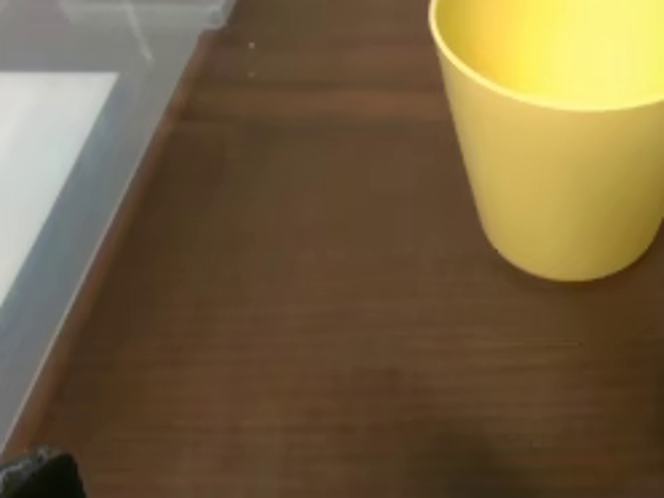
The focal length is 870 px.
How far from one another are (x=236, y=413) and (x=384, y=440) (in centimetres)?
4.2

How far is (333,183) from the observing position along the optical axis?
295 millimetres

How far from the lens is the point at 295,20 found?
1.168 feet

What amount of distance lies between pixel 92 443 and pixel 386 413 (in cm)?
7.9

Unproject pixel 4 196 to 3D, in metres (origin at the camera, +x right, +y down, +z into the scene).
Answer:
(-0.078, -0.013, 0.228)

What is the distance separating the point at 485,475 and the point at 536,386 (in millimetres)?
29

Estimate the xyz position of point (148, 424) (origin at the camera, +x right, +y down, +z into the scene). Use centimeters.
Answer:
(-4.8, 4.7, 24.9)

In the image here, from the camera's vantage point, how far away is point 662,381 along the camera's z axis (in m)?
0.23

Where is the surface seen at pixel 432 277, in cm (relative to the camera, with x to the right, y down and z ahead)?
(3.1, 0.9, 26.3)

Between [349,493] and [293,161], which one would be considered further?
[293,161]

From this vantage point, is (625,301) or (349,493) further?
(625,301)

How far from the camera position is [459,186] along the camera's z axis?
28.5cm

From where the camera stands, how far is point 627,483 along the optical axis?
0.21 m

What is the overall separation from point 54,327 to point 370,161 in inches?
4.32

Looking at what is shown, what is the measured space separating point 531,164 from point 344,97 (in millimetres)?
125

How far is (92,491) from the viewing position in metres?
0.24

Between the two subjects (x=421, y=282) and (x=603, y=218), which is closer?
(x=603, y=218)

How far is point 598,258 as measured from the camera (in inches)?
9.49

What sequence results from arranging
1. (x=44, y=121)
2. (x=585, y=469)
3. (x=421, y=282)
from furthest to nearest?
(x=421, y=282) → (x=44, y=121) → (x=585, y=469)

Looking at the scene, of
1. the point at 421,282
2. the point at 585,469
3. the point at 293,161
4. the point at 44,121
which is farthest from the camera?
the point at 293,161

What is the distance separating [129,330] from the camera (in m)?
0.27

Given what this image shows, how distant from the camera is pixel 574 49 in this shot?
24.2 cm

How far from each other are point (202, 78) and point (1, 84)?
0.425 feet
